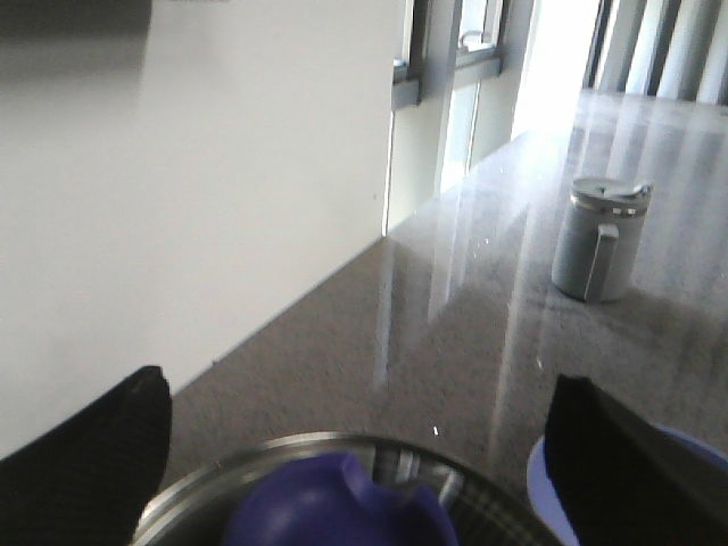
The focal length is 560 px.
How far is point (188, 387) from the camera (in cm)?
47.4
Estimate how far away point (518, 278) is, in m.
0.70
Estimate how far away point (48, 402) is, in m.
0.36
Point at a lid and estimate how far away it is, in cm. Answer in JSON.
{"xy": [618, 198], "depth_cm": 61.8}
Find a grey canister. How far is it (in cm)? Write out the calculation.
Position in the image: (597, 245)
Endpoints: (584, 300), (613, 179)
Apparent size = sqrt((613 - 584)^2 + (300 - 179)^2) = 124 px
Actual size: about 14.6 cm
Distance from the camera = focal length * actual size / apparent size = 560 * 14.6 / 124 = 65.9 cm
